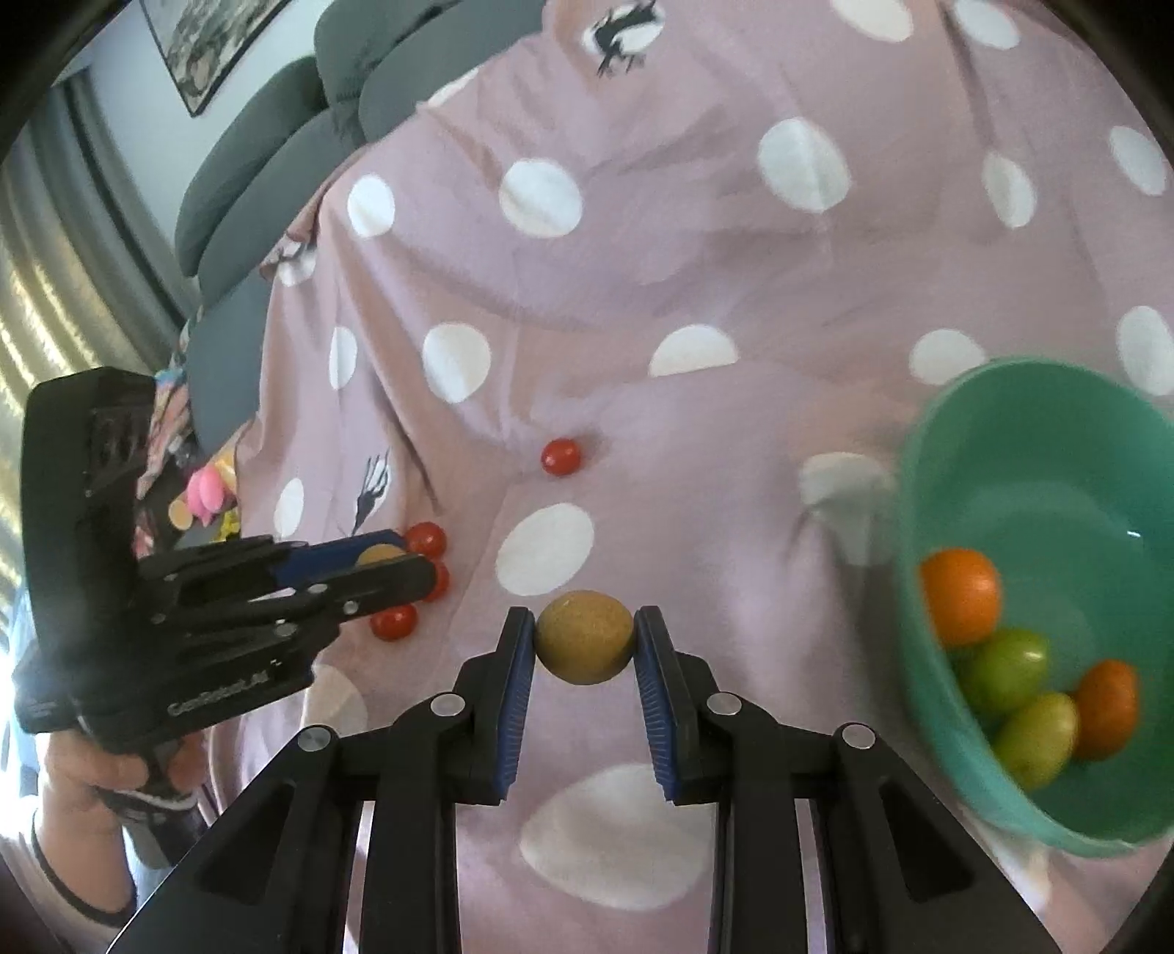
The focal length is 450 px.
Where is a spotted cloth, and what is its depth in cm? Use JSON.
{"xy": [723, 260], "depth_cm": 28.8}
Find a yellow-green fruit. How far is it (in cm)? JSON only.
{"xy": [585, 643], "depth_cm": 10.6}
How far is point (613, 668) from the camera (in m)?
0.109
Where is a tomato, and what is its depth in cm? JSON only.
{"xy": [960, 581], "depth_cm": 12.4}
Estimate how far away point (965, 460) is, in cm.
15.6
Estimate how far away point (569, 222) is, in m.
0.299
